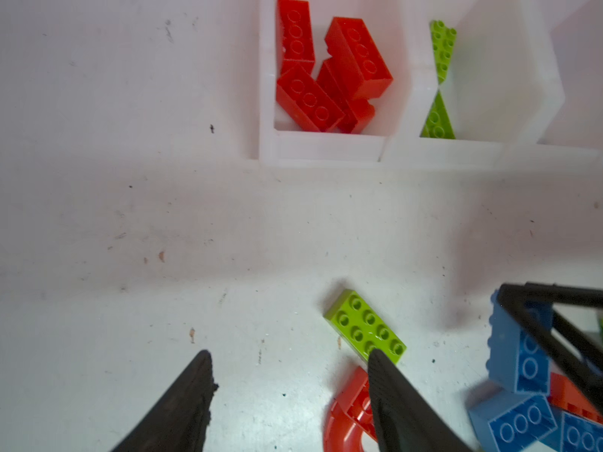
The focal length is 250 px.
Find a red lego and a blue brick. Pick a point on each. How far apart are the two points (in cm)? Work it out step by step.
Red lego: pixel (365, 72), depth ≈ 20.6 cm
Blue brick: pixel (513, 419), depth ≈ 21.5 cm
Gap in the image plane ≈ 29.9 cm
Depth gap = 21.5 - 20.6 = 0.9 cm
Distance = √(gap in the image plane² + depth gap²) = √(29.9² + 0.9²) = 29.9 cm
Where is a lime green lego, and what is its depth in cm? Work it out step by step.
Position in the image: (352, 317)
Edges: (351, 344), (379, 317)
Size in pixels = √((379 - 351)² + (344 - 317)²) = 39 px
True size ≈ 3.1 cm
Distance from the camera = focal length · true size / size in pixels = 250 · 3.1 / 39 = 19.9 cm
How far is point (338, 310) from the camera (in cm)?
20.7
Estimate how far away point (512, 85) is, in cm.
23.2
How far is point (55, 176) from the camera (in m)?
0.204
